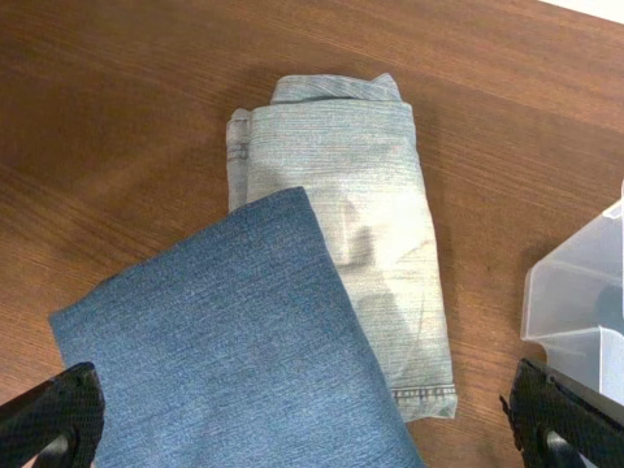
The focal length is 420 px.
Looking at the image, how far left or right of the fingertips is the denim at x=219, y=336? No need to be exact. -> Left 5 centimetres.
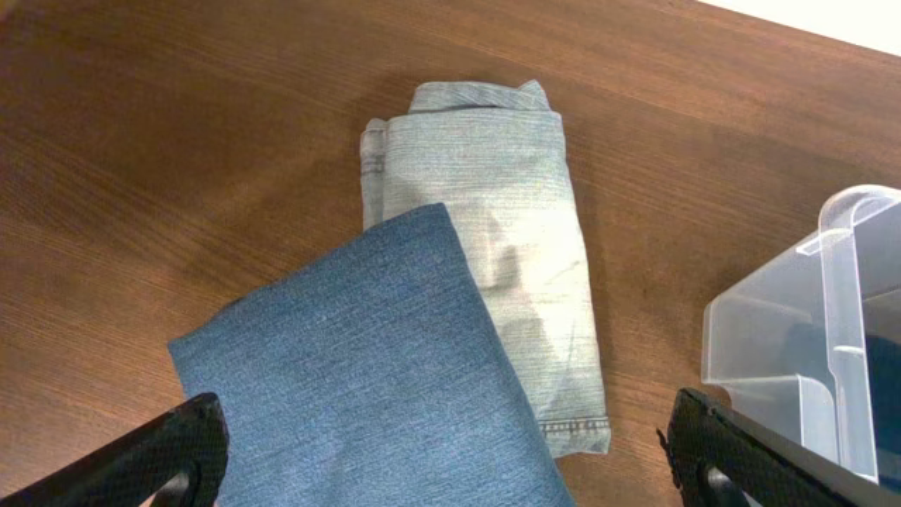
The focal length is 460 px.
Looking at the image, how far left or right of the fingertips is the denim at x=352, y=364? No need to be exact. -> Left 5 centimetres.
